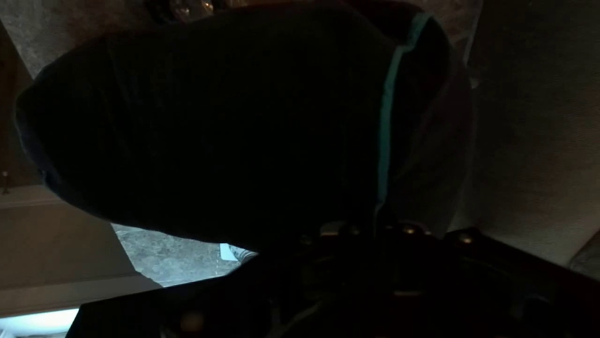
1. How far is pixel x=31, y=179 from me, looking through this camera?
1.075 m
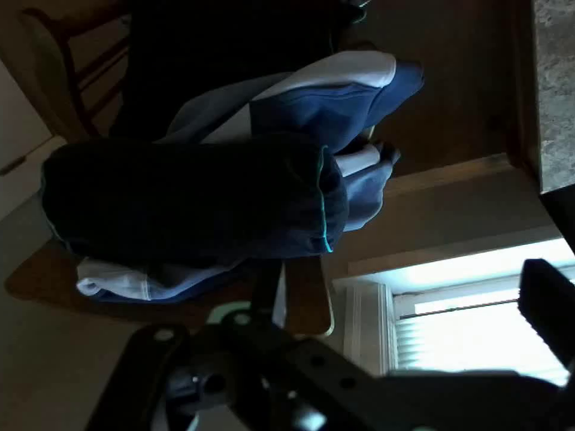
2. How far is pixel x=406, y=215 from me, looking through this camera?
1.272 m
